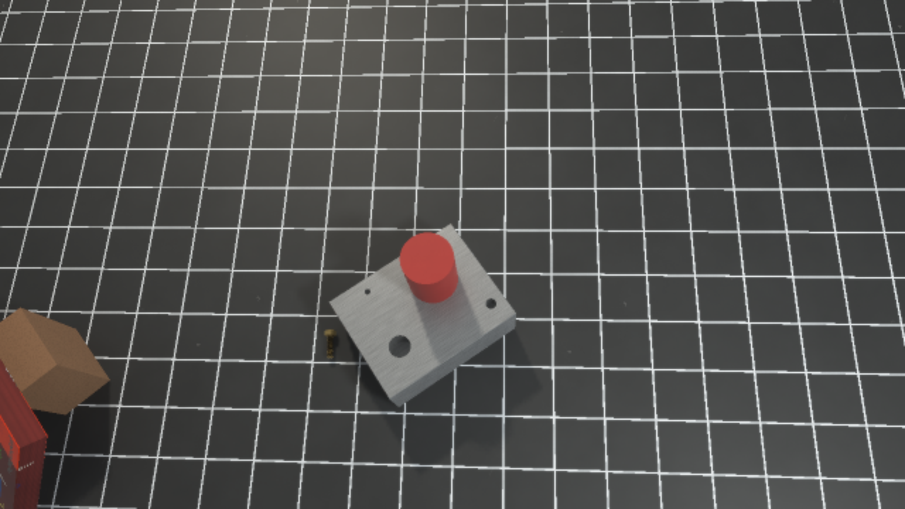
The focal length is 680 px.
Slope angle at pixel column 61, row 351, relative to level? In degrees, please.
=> Roughly 90°
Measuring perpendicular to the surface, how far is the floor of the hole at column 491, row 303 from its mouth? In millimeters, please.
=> Roughly 12mm
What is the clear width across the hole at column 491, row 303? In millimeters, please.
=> Roughly 8mm
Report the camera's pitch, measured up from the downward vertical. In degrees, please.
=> Roughly 20°
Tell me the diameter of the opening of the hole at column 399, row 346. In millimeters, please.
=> Roughly 17mm
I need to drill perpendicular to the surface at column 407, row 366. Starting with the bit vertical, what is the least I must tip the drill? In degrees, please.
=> Roughly 0°
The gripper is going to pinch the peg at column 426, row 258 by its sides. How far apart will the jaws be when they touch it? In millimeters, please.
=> Roughly 38mm
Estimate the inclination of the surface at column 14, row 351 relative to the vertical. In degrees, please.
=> Roughly 90°
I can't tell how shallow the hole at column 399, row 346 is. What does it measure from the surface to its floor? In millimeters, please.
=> Roughly 20mm
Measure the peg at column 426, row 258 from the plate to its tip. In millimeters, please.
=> Roughly 50mm
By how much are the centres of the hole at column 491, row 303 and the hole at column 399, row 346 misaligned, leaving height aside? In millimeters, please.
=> Roughly 75mm
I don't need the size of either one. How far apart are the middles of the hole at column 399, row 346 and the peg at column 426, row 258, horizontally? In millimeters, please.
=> Roughly 57mm
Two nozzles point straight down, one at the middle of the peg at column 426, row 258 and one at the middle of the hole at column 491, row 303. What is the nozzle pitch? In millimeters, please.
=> Roughly 48mm
